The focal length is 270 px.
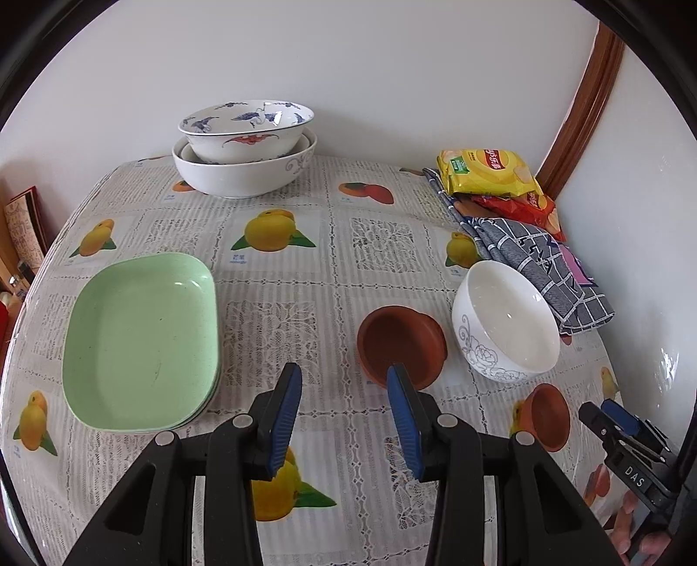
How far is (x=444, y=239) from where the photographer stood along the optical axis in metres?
0.331

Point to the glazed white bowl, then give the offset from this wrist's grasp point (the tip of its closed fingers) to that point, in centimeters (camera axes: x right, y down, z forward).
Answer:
[505,322], offset (17.0, -1.4, 11.4)

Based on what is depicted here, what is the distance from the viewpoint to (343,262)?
0.277 m

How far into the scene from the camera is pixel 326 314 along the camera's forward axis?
0.235 metres

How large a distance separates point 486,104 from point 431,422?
58.1 cm

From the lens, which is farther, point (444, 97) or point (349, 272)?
point (444, 97)

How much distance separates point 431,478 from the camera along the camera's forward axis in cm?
6.4

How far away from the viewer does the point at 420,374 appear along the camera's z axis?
19.3cm

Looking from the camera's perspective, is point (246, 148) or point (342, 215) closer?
point (246, 148)

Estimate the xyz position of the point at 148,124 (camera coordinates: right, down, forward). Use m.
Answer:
(-0.348, -0.317, 0.299)

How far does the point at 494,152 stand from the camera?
366mm

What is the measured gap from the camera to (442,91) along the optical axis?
35.0 centimetres

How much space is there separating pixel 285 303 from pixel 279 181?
15.4 cm

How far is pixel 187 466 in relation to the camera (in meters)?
0.061

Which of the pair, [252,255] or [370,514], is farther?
[252,255]

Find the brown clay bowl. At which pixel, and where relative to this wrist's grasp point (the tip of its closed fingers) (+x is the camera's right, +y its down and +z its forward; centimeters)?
(401, 344), offset (4.6, -0.2, 7.8)

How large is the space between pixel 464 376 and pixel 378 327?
10.0cm

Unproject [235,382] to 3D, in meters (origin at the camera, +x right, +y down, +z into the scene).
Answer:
(-0.083, 0.060, 0.185)

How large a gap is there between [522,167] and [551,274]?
19.1 centimetres
